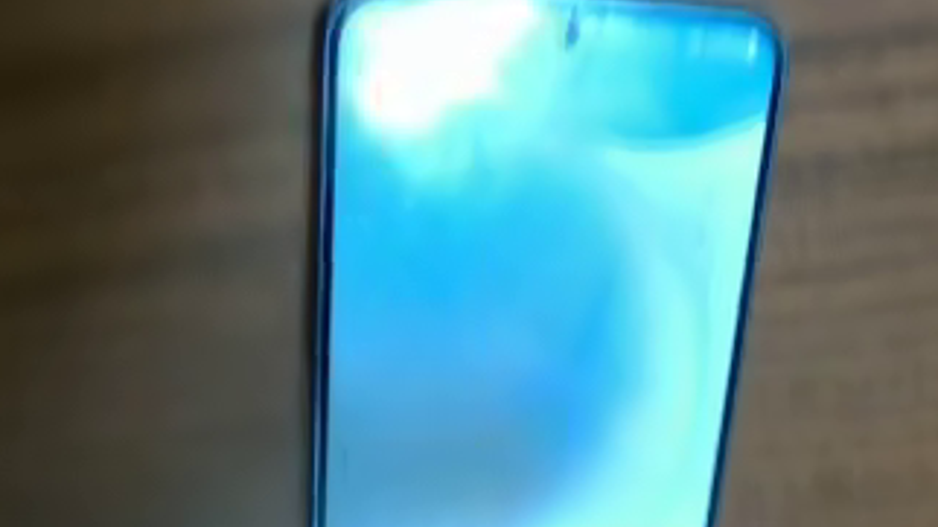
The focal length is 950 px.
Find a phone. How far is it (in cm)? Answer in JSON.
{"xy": [549, 112], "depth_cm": 14.9}
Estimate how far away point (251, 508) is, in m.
0.168
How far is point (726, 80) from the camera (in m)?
0.153
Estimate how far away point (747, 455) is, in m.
0.186
